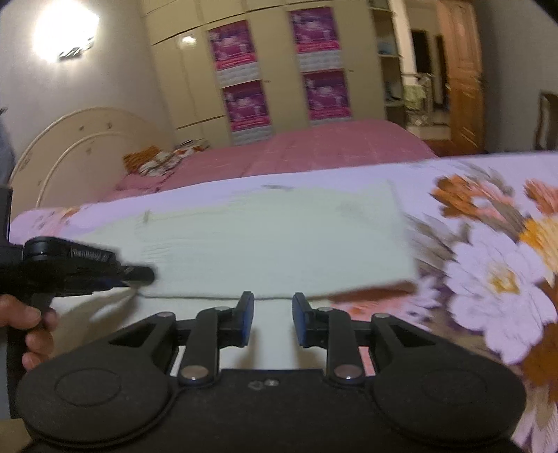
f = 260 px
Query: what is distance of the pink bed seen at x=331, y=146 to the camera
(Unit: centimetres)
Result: That's 134.8 cm.
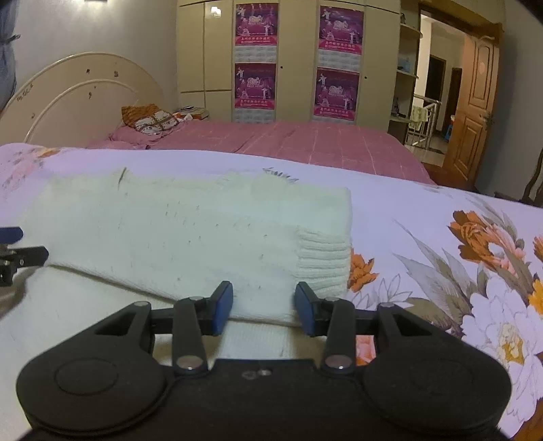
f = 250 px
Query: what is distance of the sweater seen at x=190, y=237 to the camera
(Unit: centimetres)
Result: That's 19.3 cm.
